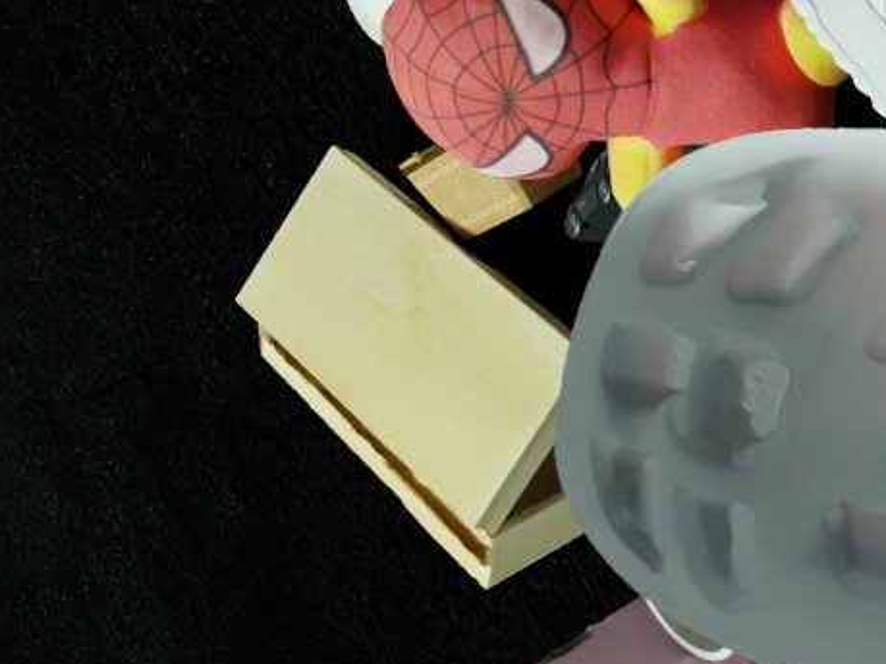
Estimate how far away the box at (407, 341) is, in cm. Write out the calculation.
Endpoints: (285, 219), (579, 533)
Actual size: about 26.7 cm
Size in pixels = sqrt((579 - 285)^2 + (533 - 219)^2) = 430 px
Focal length: about 1770 px
Distance = focal length * actual size / size in pixels = 1770 * 26.7 / 430 = 109.9 cm
